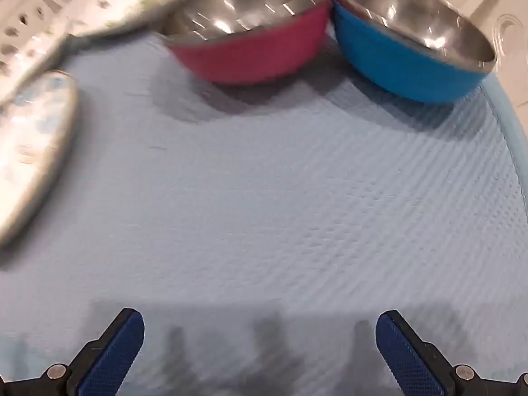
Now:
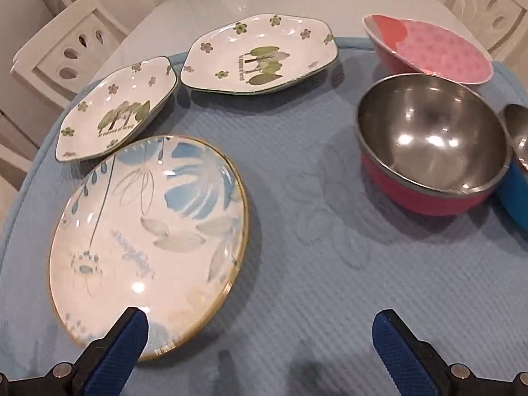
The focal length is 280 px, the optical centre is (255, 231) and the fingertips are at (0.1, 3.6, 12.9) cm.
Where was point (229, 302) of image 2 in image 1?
[48, 207]
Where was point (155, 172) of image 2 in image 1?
[36, 108]
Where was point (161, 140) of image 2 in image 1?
[41, 81]
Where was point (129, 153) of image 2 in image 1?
[21, 96]
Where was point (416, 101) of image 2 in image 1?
out of view
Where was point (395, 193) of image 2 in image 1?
[197, 65]
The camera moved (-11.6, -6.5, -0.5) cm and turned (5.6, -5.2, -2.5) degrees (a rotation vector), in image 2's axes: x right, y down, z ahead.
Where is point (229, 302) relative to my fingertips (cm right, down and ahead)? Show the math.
Same point in image 1: (48, 207)
Lens distortion: too large to triangulate
Depth by eye ≈ 19.7 cm
Right of the camera = (x − centre x) × depth / focal length = (229 − 255) × 19.7 / 280 = -1.8 cm
Down from the camera = (y − centre y) × depth / focal length = (302 − 231) × 19.7 / 280 = 5.0 cm
Offset = (right, down, depth) − fingertips = (-1.8, 5.0, 19.7) − (0.1, 3.6, 12.9) = (-1.9, 1.4, 6.8) cm
Would the fingertips close on that exact spot? no
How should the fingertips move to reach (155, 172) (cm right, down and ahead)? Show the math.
Same point in image 1: (36, 108)
Lens distortion: too large to triangulate
Depth by eye ≈ 24.3 cm
Right of the camera ≈ -9.2 cm
Down from the camera ≈ -5.4 cm
Offset = (right, down, depth) − fingertips = (-9.2, -5.4, 24.3) − (0.1, 3.6, 12.9) = (-9.3, -9.0, 11.4) cm
Would the fingertips close on that exact spot? no
